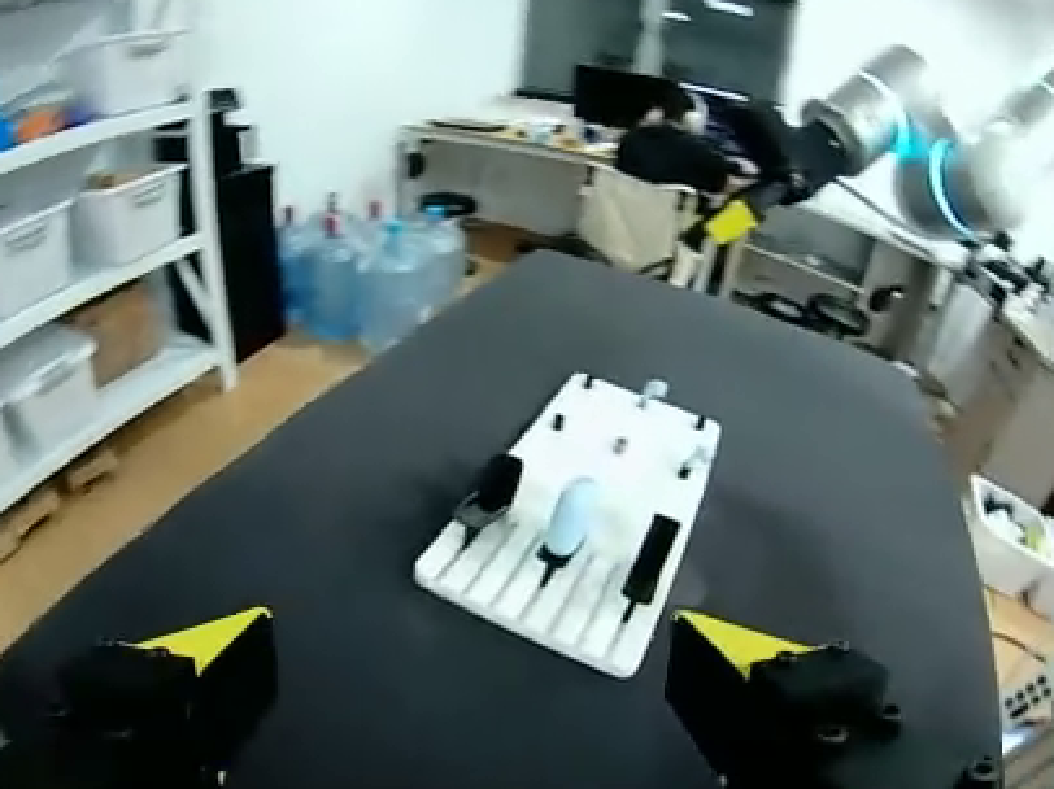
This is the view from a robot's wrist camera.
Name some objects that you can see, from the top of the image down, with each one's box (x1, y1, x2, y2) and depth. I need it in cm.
white plastic bin: [60, 31, 182, 117]; 97.7 cm
black computer monitor: [574, 65, 675, 130]; 237.0 cm
white plastic bin: [78, 164, 187, 265]; 120.0 cm
office chair: [579, 166, 701, 273]; 186.4 cm
large blue water bottle: [278, 205, 319, 324]; 192.9 cm
large blue water bottle: [418, 208, 467, 314]; 195.7 cm
large blue water bottle: [306, 213, 361, 343]; 188.7 cm
large blue water bottle: [361, 221, 431, 353]; 182.1 cm
brown cardboard box: [67, 283, 166, 387]; 146.2 cm
white plastic tray: [413, 374, 719, 677]; 45.5 cm

